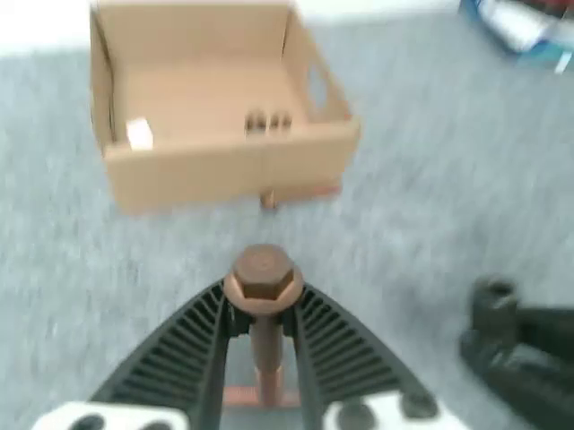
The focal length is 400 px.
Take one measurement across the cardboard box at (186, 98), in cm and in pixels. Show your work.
True size ~ 20.0 cm
Edge pixels: (92, 110), (334, 80)
Size in the image = sqrt((334 - 92)**2 + (110 - 80)**2) = 244 px
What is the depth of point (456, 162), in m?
0.418
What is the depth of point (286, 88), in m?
0.439
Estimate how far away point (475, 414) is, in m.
0.276
